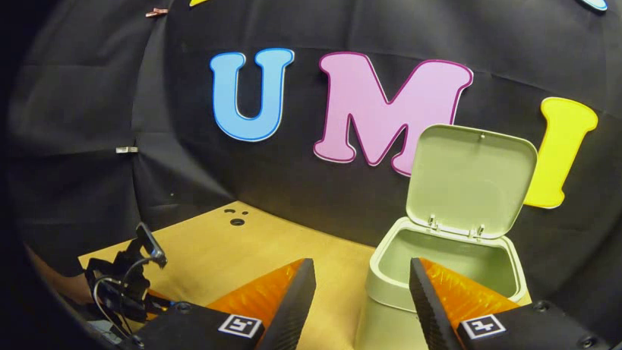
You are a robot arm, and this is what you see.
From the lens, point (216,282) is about 52.9cm away.
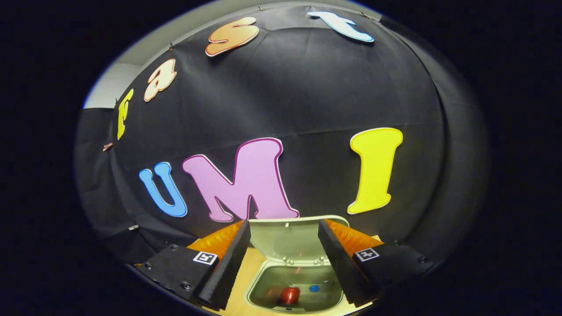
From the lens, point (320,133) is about 31.2cm away.
